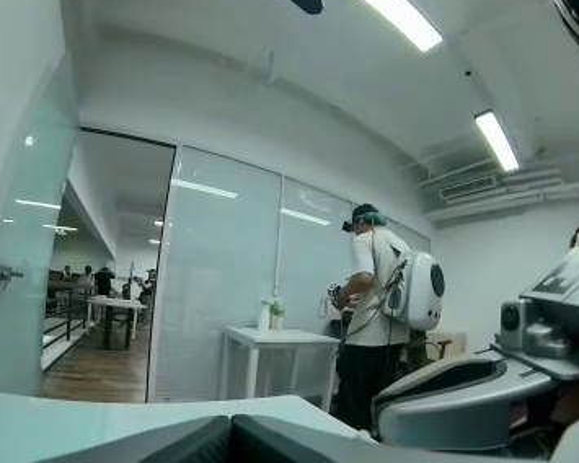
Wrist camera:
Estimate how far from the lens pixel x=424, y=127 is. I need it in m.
About 3.29 m from the camera.

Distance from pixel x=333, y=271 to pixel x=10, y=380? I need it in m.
Best guess: 3.03 m.

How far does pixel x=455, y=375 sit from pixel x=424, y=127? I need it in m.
About 3.90 m, straight-line.

